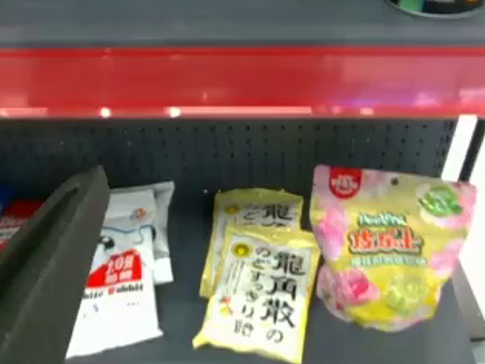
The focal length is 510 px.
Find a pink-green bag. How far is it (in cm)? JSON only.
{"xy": [393, 249], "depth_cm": 56.4}
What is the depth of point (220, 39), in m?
0.291
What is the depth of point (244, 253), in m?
0.684
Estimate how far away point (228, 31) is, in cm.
29.8
